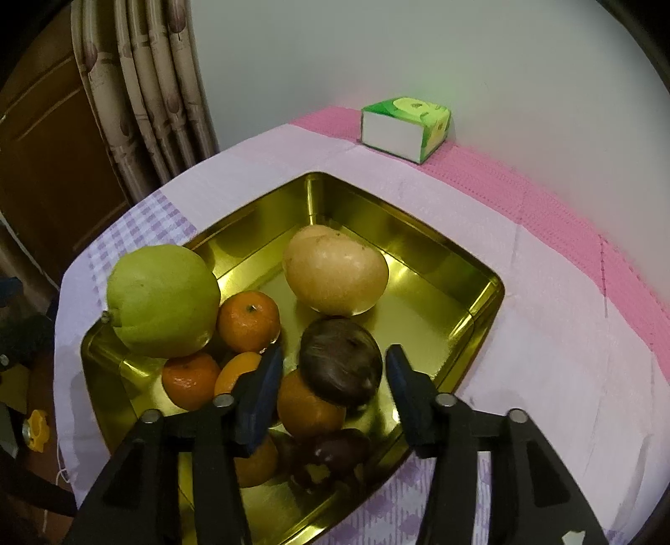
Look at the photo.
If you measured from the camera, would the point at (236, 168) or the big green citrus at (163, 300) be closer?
big green citrus at (163, 300)
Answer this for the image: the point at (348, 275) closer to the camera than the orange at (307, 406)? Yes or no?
no
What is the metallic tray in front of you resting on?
It is resting on a table covered with a cloth.
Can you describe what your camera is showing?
My black gripper is over a shiny tray of assorted fruit on a cloth-covered table, with a small box near the wall behind it.
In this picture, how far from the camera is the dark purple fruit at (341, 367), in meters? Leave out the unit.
0.098
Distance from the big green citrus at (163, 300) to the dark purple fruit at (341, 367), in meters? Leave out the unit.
0.088
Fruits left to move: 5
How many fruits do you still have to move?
I still have 5 fruits to move.
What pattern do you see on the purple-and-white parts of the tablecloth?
They have a checked pattern.
